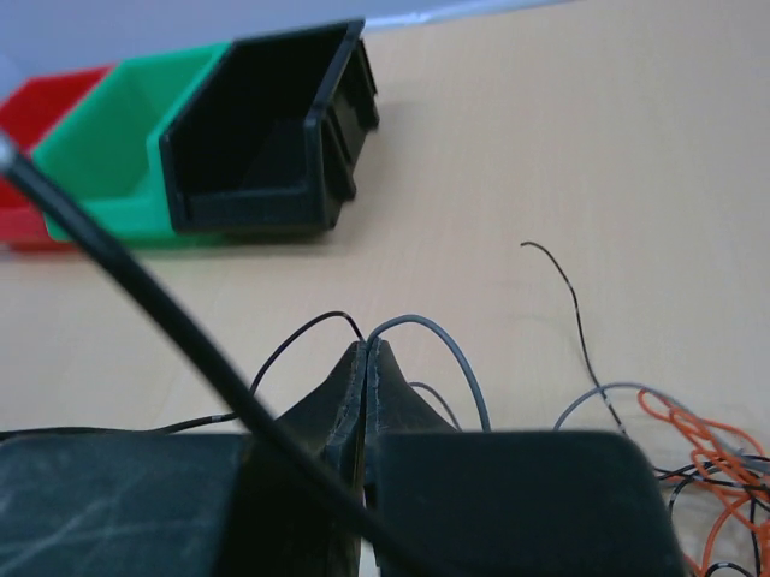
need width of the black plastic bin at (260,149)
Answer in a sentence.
The width across the black plastic bin at (260,149) works out to 172 millimetres.
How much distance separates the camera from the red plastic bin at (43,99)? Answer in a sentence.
The estimated depth of the red plastic bin at (43,99) from the camera is 462 millimetres.
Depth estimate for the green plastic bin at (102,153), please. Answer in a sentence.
Relative to the camera, the green plastic bin at (102,153) sits at a depth of 406 millimetres.
